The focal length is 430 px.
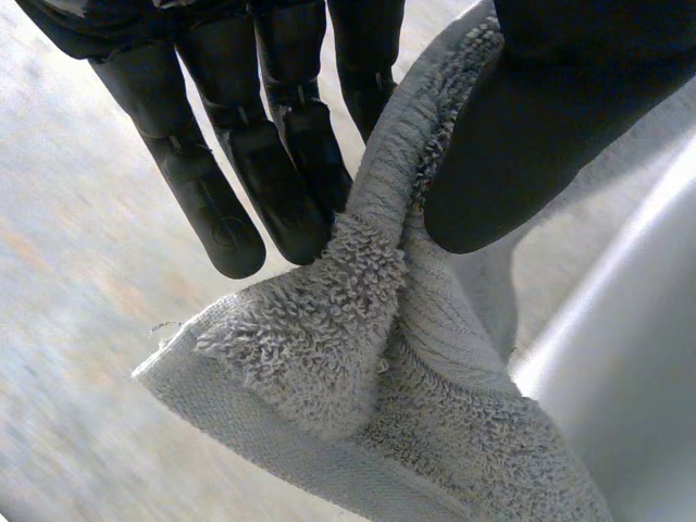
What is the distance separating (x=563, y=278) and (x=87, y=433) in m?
0.659

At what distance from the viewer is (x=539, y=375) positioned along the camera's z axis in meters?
0.509

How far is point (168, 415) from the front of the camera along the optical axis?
532mm

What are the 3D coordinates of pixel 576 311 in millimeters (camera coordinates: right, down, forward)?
(296, 61, 551)

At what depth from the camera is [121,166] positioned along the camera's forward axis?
0.575 metres

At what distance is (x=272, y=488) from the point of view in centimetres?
52.8

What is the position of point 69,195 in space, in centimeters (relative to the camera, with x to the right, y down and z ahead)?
(-37.2, -9.3, 56.3)

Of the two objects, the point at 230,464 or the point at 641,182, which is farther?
the point at 641,182

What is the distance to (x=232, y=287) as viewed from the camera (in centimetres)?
56.5

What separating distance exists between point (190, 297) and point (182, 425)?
16.1 centimetres

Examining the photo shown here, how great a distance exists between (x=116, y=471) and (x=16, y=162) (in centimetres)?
42.3

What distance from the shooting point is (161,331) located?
0.545 meters

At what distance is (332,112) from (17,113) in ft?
1.401

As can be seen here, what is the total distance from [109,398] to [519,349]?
0.538m

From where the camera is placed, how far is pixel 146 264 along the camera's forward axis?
0.557 m

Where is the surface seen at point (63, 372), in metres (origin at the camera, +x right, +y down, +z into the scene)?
(-0.357, 0.135, 0.529)

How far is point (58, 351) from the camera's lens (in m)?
0.532

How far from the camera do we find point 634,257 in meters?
0.529

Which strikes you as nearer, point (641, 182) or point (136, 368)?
point (136, 368)

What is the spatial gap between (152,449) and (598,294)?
0.591 m
